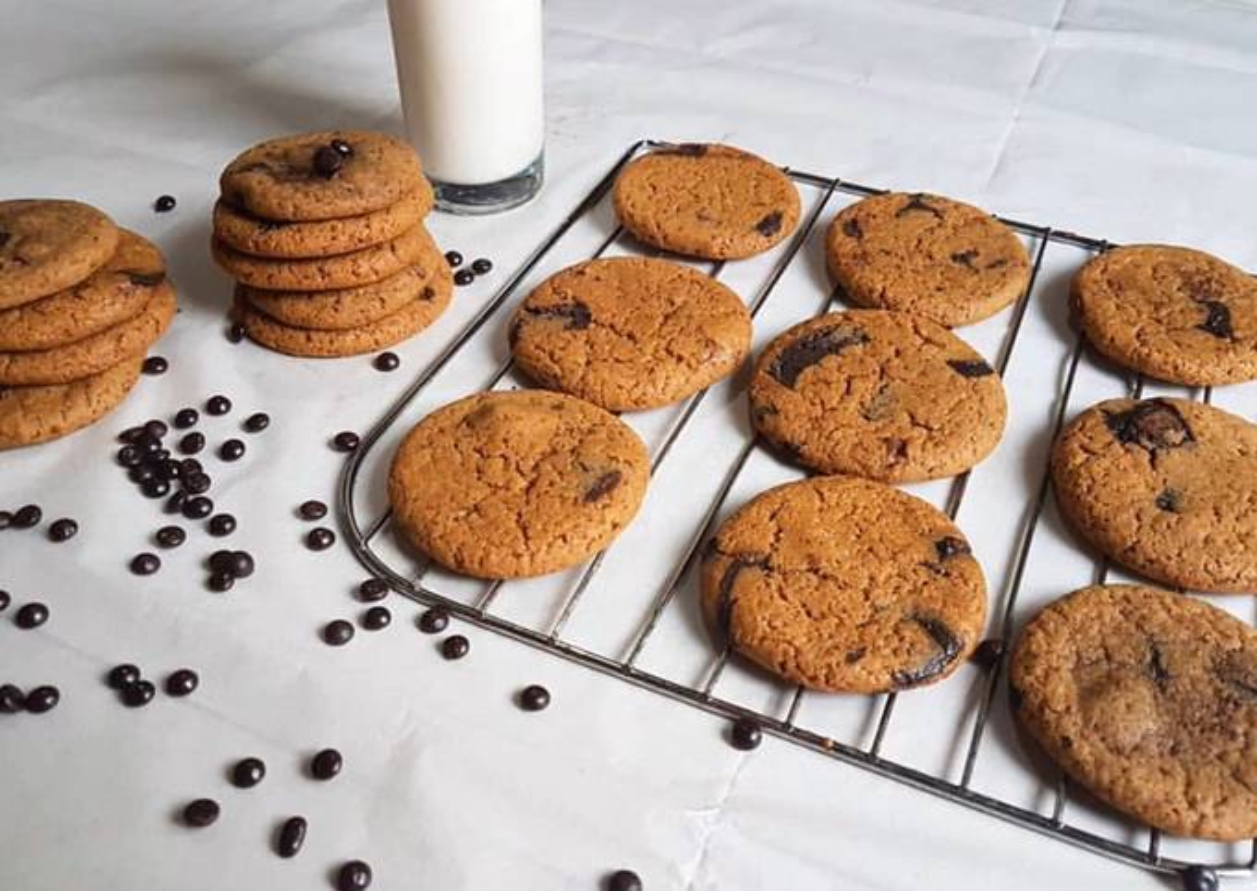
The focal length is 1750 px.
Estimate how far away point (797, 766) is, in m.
0.47
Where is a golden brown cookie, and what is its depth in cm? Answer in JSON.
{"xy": [845, 585], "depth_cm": 49.3}
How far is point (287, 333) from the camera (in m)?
0.58
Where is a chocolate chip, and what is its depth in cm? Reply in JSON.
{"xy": [814, 352], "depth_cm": 56.2}
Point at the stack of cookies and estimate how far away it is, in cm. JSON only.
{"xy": [329, 243], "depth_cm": 54.2}
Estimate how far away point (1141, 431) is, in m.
0.54
